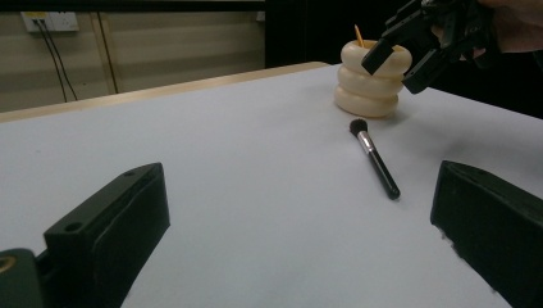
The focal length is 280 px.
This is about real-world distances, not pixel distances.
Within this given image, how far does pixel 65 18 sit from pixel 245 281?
141.4 cm

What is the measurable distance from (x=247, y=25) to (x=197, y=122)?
157.0 cm

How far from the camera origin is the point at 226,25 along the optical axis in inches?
64.83

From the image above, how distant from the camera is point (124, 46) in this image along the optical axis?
1347mm

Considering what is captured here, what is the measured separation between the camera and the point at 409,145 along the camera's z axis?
0.365 metres

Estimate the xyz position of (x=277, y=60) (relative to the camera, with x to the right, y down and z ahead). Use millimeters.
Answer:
(31, -518, 1546)

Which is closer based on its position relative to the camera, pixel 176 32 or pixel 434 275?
pixel 434 275

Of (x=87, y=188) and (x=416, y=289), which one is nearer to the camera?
(x=416, y=289)

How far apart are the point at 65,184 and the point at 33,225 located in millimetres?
50

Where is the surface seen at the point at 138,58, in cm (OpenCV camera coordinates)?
(-67.7, -48.8, 140.9)

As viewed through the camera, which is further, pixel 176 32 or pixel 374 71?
pixel 176 32

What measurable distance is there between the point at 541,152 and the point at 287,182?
36.5 centimetres

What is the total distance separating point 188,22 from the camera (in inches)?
58.86

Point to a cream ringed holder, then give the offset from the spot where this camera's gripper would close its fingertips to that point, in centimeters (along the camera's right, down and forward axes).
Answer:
[373, 80], offset (13.6, -11.4, 28.4)

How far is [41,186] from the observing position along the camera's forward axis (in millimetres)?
250

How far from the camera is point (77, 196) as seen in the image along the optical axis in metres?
0.242

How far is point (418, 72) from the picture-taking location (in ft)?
0.860

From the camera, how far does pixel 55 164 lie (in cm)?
27.7

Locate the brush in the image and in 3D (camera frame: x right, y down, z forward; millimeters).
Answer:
(374, 159), at (116, 6, 312)
